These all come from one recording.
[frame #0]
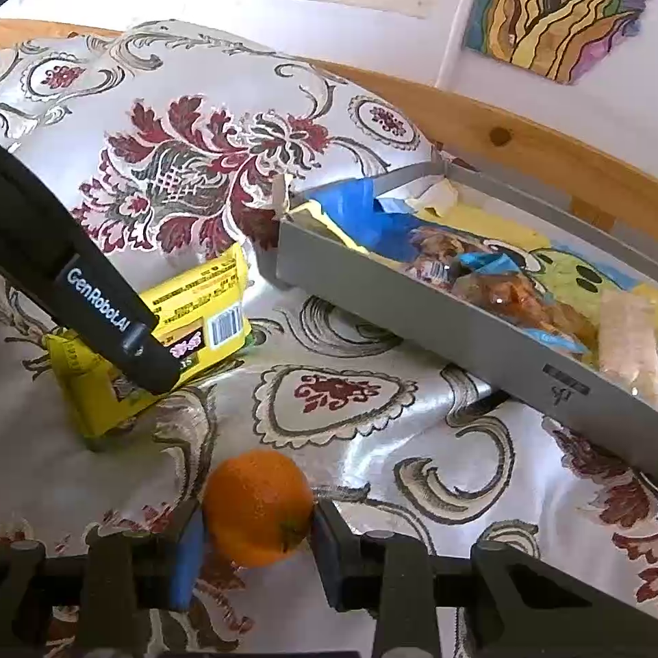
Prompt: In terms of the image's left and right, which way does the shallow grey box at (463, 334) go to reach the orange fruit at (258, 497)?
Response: left

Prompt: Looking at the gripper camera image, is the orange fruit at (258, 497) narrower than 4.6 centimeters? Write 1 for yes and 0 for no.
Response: 1

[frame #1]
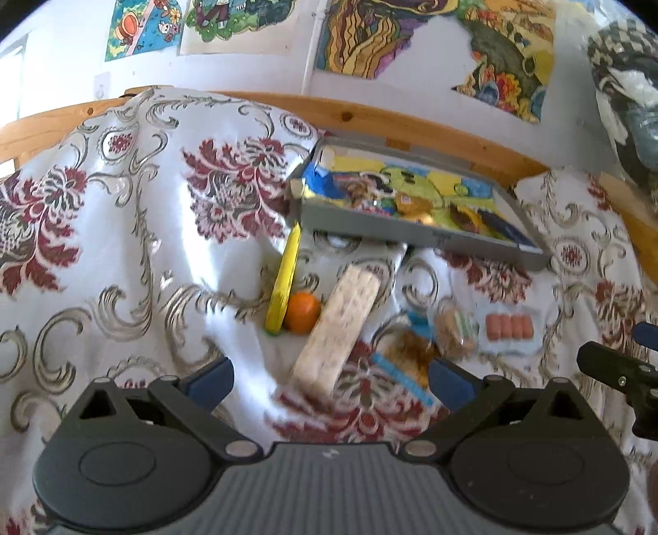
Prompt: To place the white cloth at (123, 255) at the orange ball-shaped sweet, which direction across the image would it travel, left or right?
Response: right

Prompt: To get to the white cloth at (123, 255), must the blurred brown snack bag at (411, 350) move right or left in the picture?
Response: left

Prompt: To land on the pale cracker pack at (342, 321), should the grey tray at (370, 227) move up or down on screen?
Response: down

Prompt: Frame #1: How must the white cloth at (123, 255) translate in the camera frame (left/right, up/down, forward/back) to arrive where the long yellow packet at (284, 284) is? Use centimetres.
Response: right 16.1 centimeters, down 2.8 centimeters, forward 0.4 centimeters

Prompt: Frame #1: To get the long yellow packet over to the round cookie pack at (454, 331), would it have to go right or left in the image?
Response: right

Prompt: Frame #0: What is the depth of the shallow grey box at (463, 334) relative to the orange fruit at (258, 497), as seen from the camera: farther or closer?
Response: farther

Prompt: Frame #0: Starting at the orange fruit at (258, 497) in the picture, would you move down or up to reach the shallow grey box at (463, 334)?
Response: up

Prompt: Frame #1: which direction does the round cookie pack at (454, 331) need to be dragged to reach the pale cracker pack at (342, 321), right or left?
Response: left

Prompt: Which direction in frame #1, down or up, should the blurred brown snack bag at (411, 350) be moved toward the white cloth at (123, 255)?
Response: up

